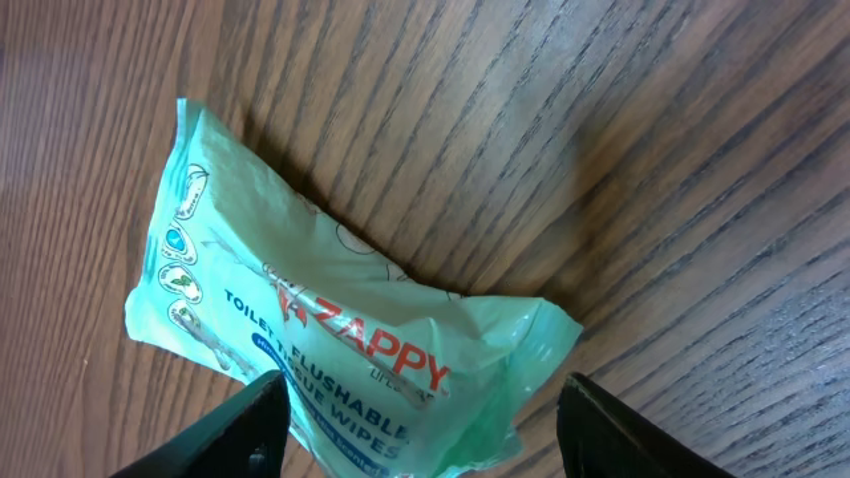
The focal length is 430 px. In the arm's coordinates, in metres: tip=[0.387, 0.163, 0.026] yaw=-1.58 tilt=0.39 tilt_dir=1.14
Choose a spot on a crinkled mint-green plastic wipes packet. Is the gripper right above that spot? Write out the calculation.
Crinkled mint-green plastic wipes packet: pixel (344, 331)
Spot straight below the gripper: (421, 393)
Error right in the picture ~ -0.018 m
Error up in the picture ~ 0.013 m
Picture right, in the arm's axes = (cos(yaw), sin(yaw)) = (cos(-1.58), sin(-1.58)) = (-0.009, -1.000)
Picture up, in the arm's axes = (-sin(yaw), cos(yaw)) = (1.000, -0.009)
Move = error right * picture right + error up * picture up = -0.018 * (-0.009, -1.000) + 0.013 * (1.000, -0.009) = (0.013, 0.018) m
New position = tip + move = (0.387, 0.163) + (0.013, 0.018) = (0.400, 0.181) m
Length of the move = sqrt(0.013**2 + 0.018**2) = 0.022 m
Lined up (within 0.02 m)? 0.022 >= 0.02, so no
